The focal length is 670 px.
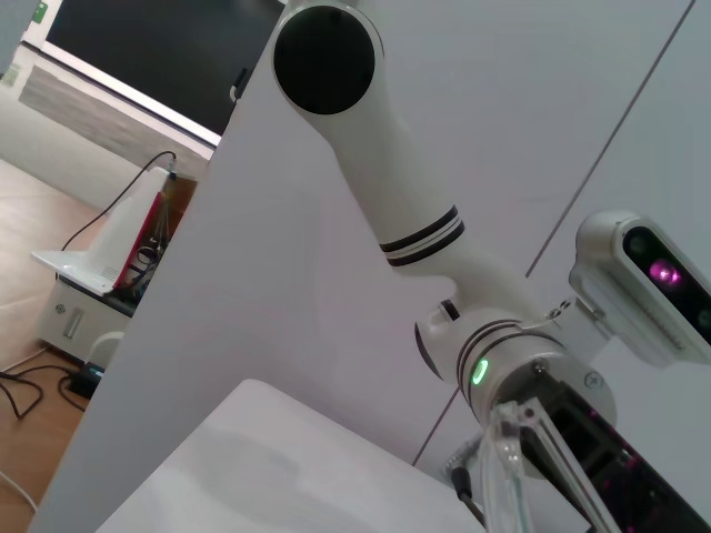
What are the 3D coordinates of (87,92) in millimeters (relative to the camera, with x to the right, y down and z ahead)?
(-1469, -940, 3617)

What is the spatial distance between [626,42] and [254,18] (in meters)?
3.25

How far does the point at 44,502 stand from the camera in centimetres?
77.8

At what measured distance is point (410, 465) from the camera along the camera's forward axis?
72.1 cm

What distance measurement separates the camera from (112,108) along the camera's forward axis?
366.3cm

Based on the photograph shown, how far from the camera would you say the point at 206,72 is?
361.4cm

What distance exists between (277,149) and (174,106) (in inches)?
125.81

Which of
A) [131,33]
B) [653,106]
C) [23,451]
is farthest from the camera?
[131,33]

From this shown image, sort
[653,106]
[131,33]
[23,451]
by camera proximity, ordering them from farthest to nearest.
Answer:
[131,33] → [23,451] → [653,106]

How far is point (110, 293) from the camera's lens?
5.548 ft

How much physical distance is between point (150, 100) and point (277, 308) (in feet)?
10.67

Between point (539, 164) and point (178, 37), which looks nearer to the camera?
point (539, 164)

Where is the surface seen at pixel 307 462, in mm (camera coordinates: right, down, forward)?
(-50, 173, 601)

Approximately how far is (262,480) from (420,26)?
44.2 centimetres

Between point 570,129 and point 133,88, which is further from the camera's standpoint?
point 133,88

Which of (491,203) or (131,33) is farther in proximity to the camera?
(131,33)

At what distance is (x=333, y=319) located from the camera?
2.348ft

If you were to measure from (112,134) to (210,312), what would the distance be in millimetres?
2940

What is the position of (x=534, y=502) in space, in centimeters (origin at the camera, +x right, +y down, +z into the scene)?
(18.4, 25.1, 72.7)

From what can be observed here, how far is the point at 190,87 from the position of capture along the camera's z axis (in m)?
3.63

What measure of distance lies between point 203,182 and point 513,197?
320 millimetres

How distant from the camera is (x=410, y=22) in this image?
2.155ft

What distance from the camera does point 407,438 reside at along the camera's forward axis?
728 mm
